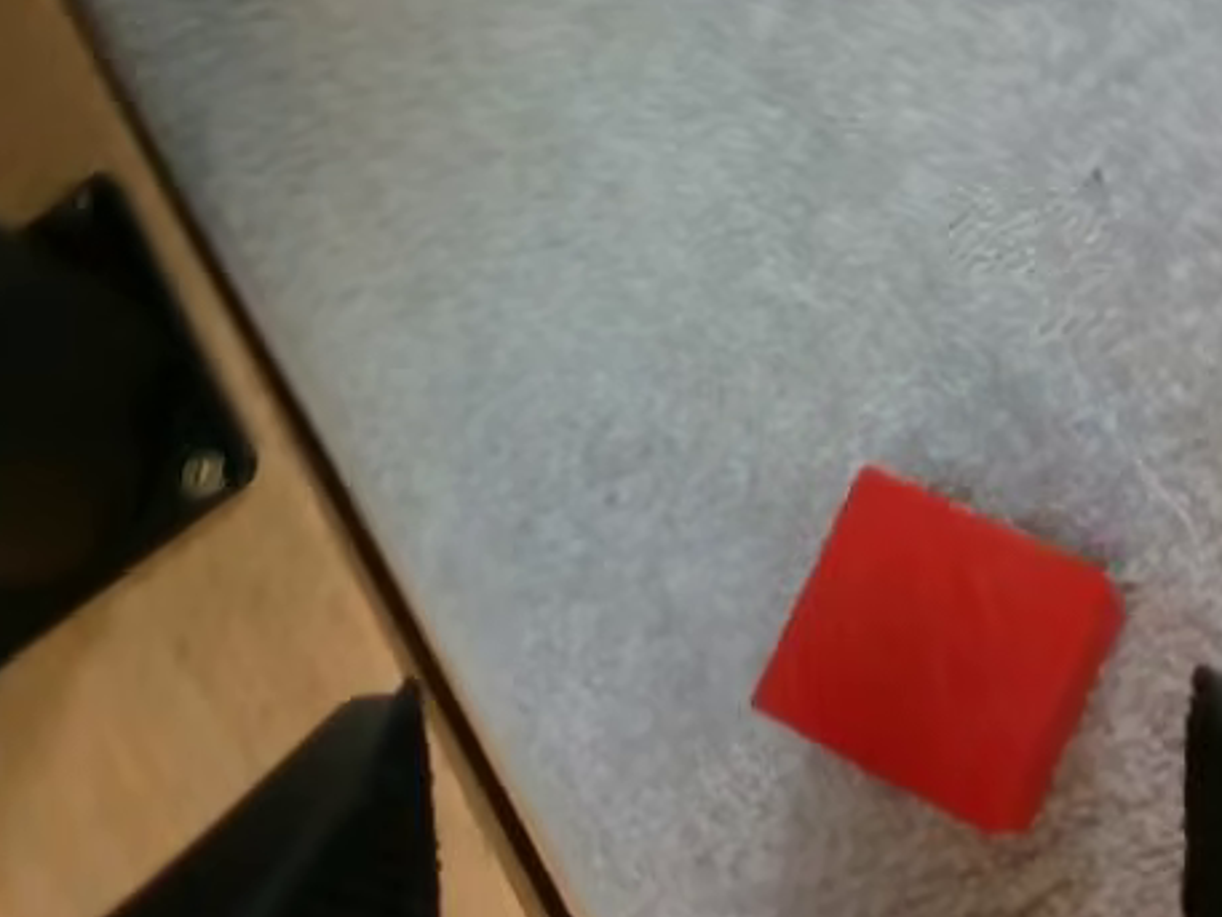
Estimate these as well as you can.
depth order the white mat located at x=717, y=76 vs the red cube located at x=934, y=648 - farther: the white mat
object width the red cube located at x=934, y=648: 0.042 meters
